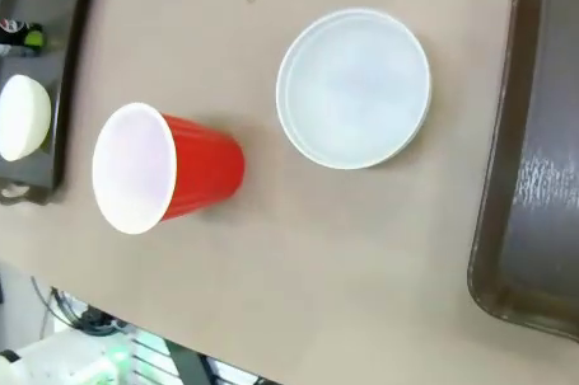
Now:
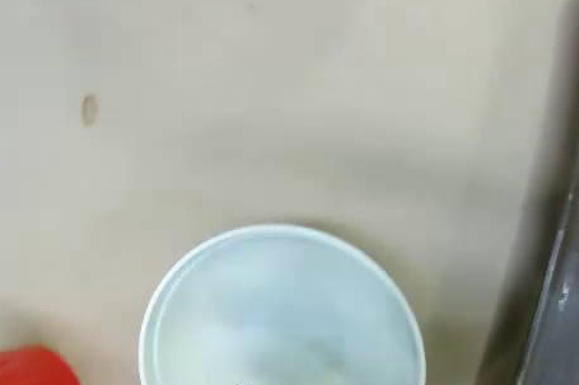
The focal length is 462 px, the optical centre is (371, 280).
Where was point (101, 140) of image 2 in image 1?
[260, 8]
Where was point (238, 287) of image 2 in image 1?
[340, 71]
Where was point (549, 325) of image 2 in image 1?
[535, 74]
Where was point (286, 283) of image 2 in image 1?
[368, 64]
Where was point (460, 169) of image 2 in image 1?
out of view
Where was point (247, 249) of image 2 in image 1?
[339, 37]
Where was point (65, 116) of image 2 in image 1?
[237, 0]
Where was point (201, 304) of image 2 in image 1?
[317, 78]
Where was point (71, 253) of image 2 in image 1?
[242, 72]
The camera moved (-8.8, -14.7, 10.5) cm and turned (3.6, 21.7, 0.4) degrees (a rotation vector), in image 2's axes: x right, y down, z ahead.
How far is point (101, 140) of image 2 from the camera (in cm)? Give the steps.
Match in image 1: (260, 8)
Lens distortion: too large to triangulate
Estimated depth ≈ 19.9 cm
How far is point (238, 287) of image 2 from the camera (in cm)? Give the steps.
Match in image 1: (340, 71)
Lens distortion: too large to triangulate
Estimated depth ≈ 20.9 cm
